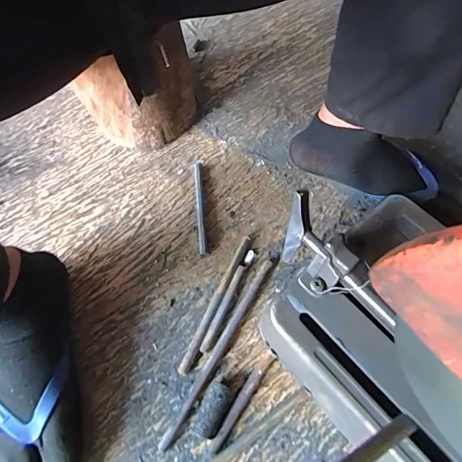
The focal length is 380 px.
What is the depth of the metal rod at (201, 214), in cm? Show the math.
Edges: (197, 161), (203, 255)
True size ≈ 14.1 cm
Size in the image = √((203 − 197)² + (255 − 161)²) = 94 px
Depth = focal length × true size ÷ size in the image = 380 × 14.1 ÷ 94 = 57.0 cm
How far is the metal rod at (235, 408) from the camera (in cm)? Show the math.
Edges: (261, 369), (211, 453)
True size ≈ 11.1 cm
Size in the image = √((261 − 211)² + (453 − 369)²) = 98 px
Depth = focal length × true size ÷ size in the image = 380 × 11.1 ÷ 98 = 43.0 cm
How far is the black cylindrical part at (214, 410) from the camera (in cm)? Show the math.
Edges: (225, 384), (199, 437)
True size ≈ 6.7 cm
Size in the image = √((225 − 199)² + (437 − 384)²) = 59 px
Depth = focal length × true size ÷ size in the image = 380 × 6.7 ÷ 59 = 43.2 cm
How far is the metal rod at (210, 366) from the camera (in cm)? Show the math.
Edges: (270, 259), (161, 452)
True size ≈ 27.3 cm
Size in the image = √((270 − 161)² + (452 − 259)²) = 222 px
Depth = focal length × true size ÷ size in the image = 380 × 27.3 ÷ 222 = 46.7 cm
